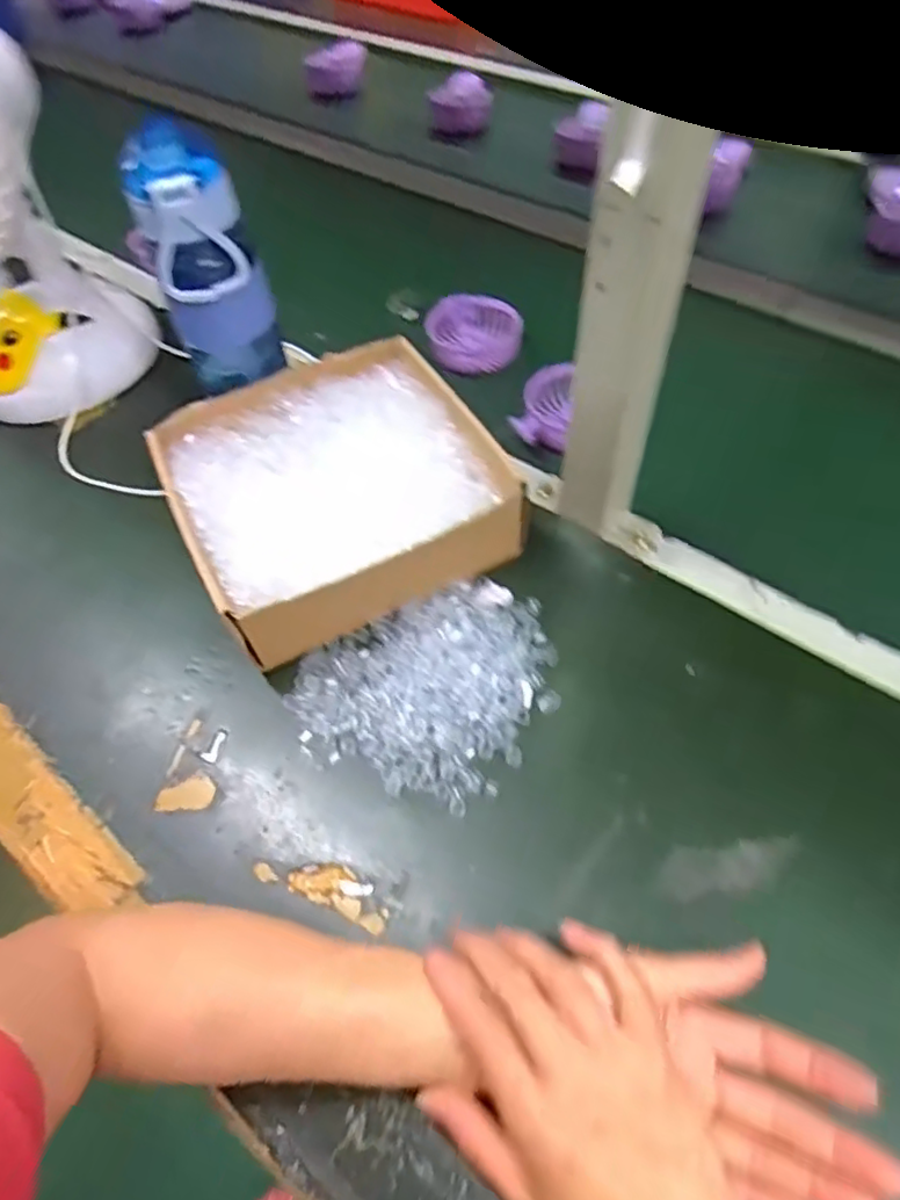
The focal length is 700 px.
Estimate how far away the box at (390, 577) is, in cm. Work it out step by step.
Edges: (193, 565), (487, 431)
True size ≈ 23.7 cm
Apparent size = √((487 − 193)² + (565 − 431)²) = 323 px
Depth = focal length × true size ÷ apparent size = 700 × 23.7 ÷ 323 = 51.4 cm
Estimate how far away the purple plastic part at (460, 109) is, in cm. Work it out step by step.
Edges: (459, 70), (459, 140)
True size ≈ 10.3 cm
Apparent size = 140 − 70 = 70 px
Depth = focal length × true size ÷ apparent size = 700 × 10.3 ÷ 70 = 103.0 cm
